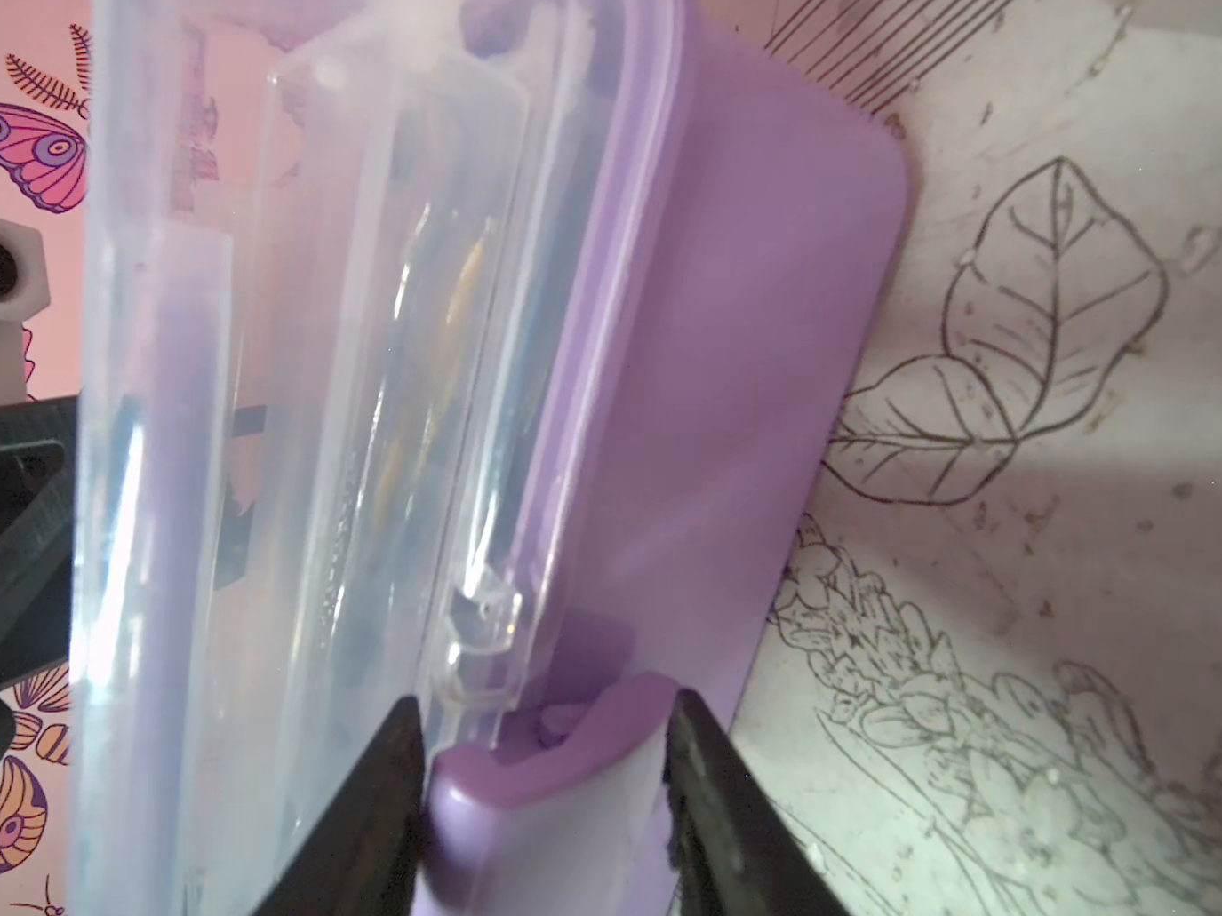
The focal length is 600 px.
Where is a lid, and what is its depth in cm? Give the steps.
Position in the image: (390, 91)
Edge pixels: (82, 392), (593, 413)
Size in pixels = √((593 − 82)² + (413 − 392)²) = 511 px
True size ≈ 6.6 cm
Depth = focal length × true size ÷ size in pixels = 600 × 6.6 ÷ 511 = 7.7 cm
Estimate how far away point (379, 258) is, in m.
0.082
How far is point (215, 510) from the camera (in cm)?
8.4
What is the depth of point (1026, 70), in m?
0.102
